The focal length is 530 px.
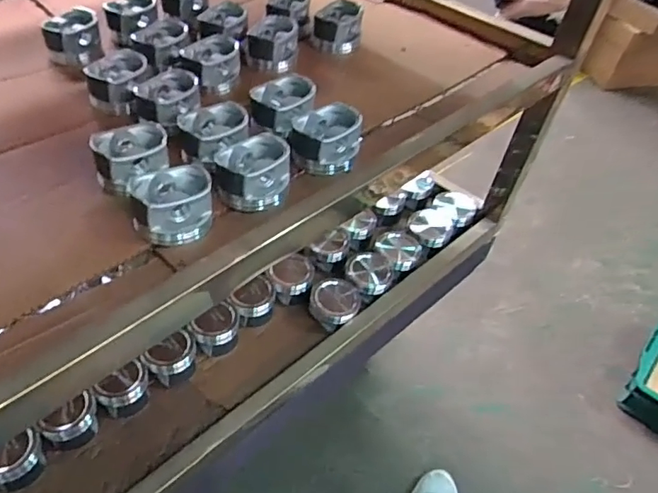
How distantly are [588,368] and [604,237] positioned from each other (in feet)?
1.755

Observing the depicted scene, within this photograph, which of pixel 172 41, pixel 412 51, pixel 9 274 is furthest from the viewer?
pixel 412 51

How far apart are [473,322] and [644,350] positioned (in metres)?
0.405

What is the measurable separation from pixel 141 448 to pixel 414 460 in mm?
742

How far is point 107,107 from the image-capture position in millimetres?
642

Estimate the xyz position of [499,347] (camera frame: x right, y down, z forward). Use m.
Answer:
(0.461, 0.280, 1.473)

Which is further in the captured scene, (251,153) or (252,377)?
(252,377)

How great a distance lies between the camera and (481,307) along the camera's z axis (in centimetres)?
159.3

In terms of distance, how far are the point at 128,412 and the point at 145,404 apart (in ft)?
0.080

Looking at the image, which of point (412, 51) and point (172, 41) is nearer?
point (172, 41)

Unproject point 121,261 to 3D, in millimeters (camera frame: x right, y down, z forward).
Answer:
(-192, 14, 470)

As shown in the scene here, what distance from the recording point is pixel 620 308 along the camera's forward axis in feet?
4.895

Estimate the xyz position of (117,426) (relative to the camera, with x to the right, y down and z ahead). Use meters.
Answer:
(-0.282, 0.240, 0.663)

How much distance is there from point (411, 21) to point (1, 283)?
0.714 metres

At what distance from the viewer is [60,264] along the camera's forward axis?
0.457m

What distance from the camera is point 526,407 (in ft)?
4.580

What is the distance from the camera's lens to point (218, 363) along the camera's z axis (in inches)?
29.17

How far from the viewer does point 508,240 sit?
5.514 feet

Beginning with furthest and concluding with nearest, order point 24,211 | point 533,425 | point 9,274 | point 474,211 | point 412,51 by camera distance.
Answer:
point 533,425 > point 474,211 > point 412,51 > point 24,211 > point 9,274

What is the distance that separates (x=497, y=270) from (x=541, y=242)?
0.145 metres

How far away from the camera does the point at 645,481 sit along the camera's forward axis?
1.226 m

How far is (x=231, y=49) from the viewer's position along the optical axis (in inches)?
27.22

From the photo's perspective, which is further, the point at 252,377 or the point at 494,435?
the point at 494,435
